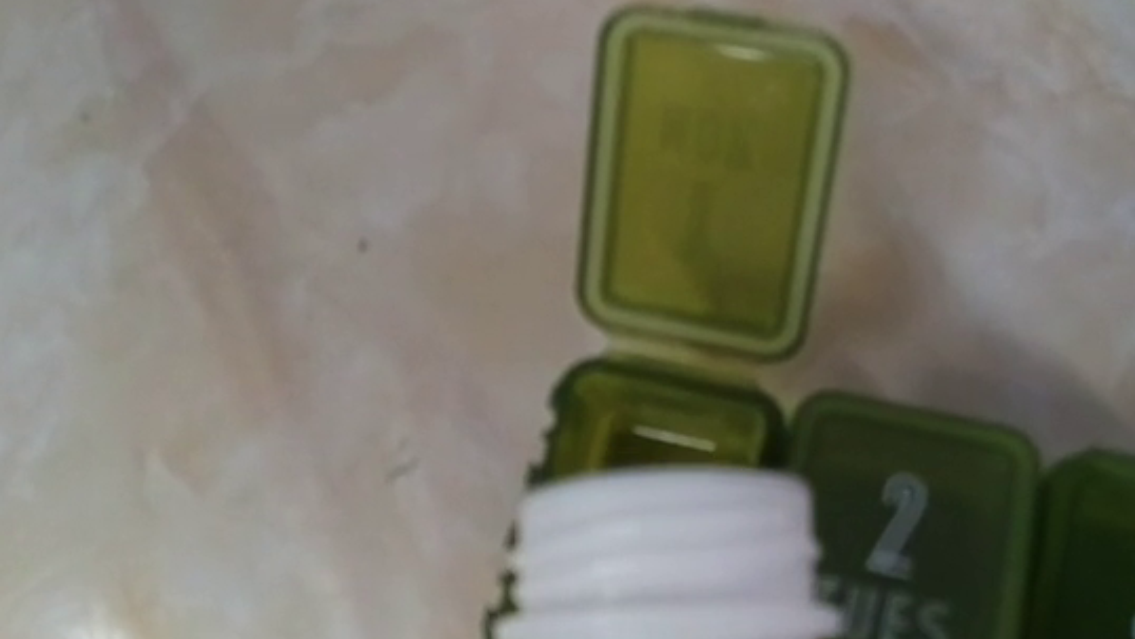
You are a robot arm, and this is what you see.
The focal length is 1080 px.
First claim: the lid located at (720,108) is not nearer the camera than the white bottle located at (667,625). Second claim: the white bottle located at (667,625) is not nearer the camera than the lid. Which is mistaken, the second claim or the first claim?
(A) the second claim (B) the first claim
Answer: (A)
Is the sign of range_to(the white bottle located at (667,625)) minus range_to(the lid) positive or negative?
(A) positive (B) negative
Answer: (B)
